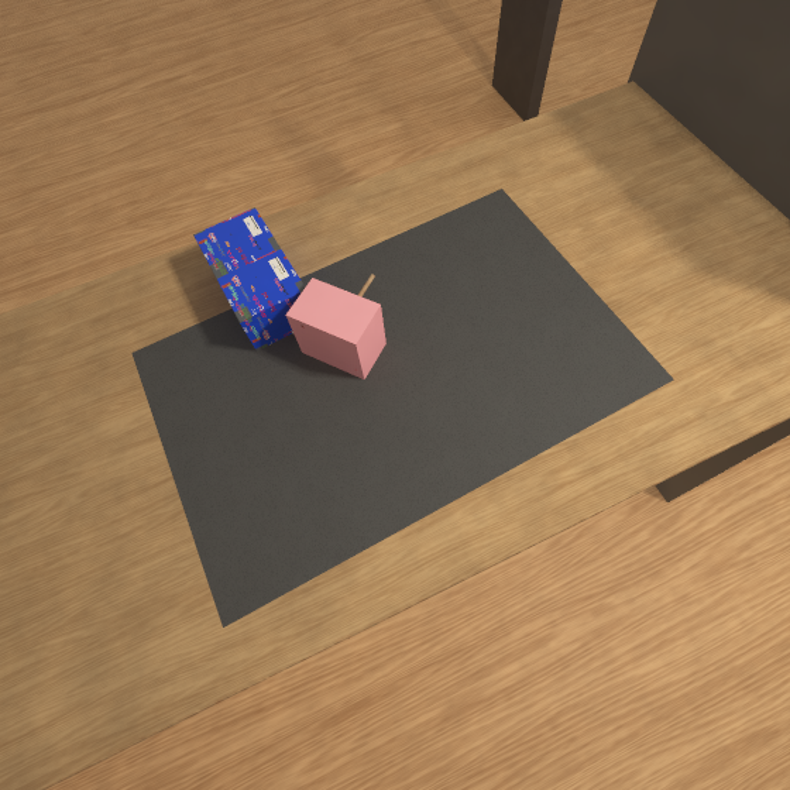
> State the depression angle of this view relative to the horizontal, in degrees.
64°
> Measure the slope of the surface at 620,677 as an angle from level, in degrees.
0°
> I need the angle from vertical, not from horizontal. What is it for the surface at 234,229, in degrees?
90°
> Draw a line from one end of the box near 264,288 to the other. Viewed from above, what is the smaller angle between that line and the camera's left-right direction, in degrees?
60°
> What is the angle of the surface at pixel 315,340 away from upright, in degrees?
0°
